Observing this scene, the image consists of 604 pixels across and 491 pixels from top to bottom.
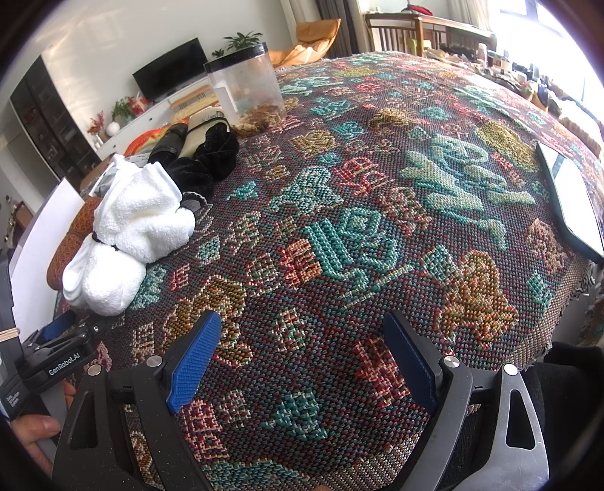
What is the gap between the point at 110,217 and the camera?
134mm

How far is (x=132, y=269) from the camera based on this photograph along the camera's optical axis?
0.157 metres

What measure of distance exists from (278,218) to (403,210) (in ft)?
0.314

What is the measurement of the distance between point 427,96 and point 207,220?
1.196ft

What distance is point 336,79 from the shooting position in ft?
1.218

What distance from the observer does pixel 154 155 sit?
0.237 meters

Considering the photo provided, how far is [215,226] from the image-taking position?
19.6 cm

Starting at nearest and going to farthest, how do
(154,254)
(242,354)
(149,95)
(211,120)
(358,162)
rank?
1. (242,354)
2. (154,254)
3. (358,162)
4. (211,120)
5. (149,95)

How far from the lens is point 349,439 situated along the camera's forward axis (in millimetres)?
86

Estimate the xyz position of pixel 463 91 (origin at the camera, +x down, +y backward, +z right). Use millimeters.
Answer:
(-286, -267, 295)

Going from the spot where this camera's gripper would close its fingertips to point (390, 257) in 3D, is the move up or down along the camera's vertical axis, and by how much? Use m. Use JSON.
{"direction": "up", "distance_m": 0.032}

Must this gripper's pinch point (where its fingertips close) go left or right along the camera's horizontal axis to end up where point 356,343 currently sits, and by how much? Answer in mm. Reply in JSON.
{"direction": "right", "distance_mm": 29}

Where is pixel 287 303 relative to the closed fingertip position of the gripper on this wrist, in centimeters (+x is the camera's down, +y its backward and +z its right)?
(-0.5, -1.0, -0.8)

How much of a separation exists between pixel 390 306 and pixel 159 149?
0.303 meters

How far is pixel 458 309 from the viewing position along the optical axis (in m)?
0.109

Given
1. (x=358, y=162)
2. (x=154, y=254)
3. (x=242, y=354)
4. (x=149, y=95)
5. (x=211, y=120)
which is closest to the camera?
(x=242, y=354)

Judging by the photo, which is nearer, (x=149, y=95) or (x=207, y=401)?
(x=207, y=401)

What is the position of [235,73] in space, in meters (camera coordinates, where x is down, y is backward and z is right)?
(-0.214, -0.215, -0.077)

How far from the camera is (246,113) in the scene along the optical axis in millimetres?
263

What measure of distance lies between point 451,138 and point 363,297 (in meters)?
0.208

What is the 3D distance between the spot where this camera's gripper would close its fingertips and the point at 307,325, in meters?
0.007

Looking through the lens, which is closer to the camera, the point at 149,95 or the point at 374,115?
the point at 374,115

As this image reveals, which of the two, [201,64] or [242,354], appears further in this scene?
[201,64]

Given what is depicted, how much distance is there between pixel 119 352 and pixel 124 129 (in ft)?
10.161

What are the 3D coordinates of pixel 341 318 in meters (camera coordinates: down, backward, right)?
(0.038, -0.125, 0.023)

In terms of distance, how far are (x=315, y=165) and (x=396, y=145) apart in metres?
0.085

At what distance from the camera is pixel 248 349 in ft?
0.416
